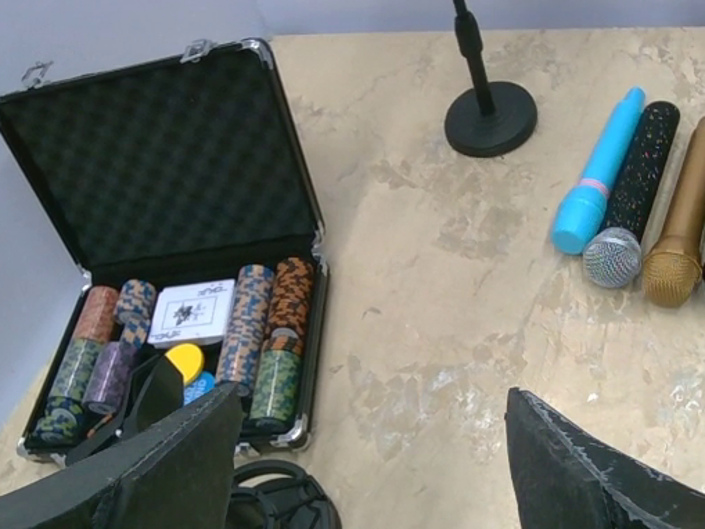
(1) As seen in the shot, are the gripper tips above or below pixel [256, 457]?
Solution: Above
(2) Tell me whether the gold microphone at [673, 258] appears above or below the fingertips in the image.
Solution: Above
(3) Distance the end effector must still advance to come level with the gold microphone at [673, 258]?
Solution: Approx. 0.285 metres
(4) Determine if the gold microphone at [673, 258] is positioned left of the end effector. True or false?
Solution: False
